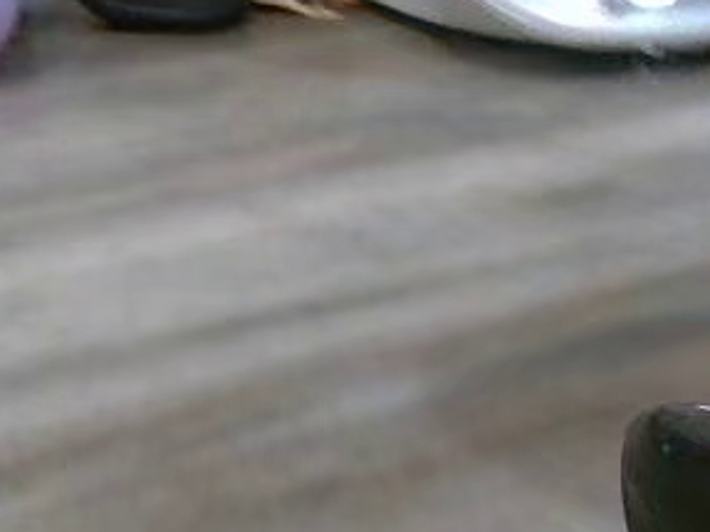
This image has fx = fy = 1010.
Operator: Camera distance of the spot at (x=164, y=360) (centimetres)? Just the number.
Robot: 25.4
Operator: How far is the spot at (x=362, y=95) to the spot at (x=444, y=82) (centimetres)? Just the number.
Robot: 4.0
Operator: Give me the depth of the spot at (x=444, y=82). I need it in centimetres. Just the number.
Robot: 48.0
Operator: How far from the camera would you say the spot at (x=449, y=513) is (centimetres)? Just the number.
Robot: 19.9
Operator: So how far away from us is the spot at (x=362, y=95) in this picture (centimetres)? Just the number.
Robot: 46.8
